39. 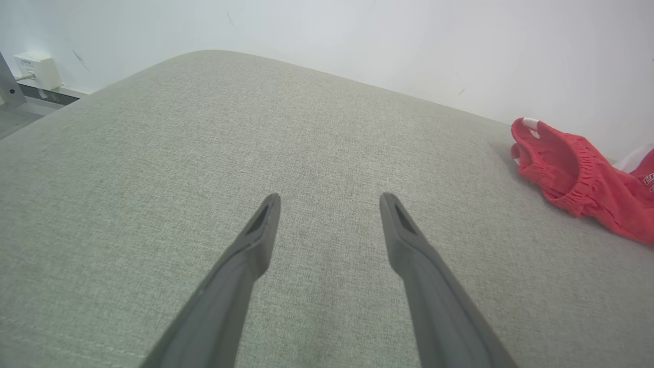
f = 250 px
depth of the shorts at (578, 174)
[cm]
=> 23.2 cm.
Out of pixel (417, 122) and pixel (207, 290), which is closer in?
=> Pixel (207, 290).
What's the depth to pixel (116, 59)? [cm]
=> 65.6 cm.
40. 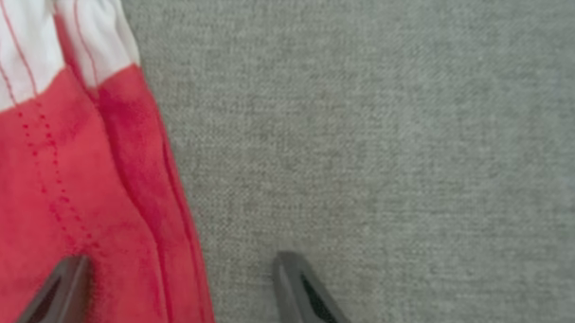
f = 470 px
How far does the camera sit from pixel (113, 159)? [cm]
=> 10.1 cm.
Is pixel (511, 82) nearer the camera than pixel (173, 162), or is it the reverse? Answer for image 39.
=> Pixel (173, 162).
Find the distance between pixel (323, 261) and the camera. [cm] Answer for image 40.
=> 9.5 cm.
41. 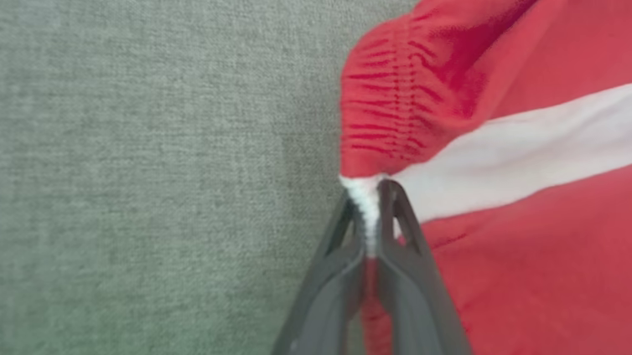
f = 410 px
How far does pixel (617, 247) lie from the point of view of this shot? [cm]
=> 13.1 cm.
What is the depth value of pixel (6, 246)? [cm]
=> 9.7 cm.
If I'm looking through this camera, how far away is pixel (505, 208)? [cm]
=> 13.0 cm.
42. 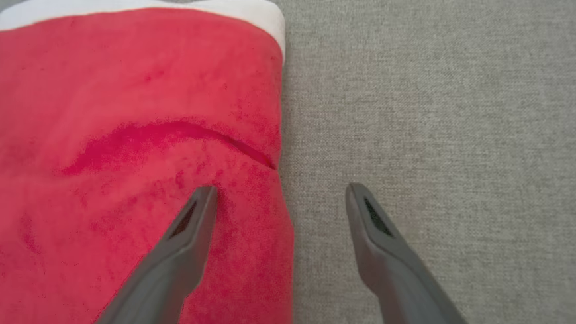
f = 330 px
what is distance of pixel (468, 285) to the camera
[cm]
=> 11.2 cm.
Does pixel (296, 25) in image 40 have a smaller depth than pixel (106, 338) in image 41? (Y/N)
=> N.
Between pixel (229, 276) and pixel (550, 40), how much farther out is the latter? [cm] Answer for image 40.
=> 2.6 cm.
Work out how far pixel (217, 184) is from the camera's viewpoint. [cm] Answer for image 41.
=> 11.5 cm.
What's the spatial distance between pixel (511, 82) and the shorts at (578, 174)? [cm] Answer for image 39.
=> 47.9 cm.
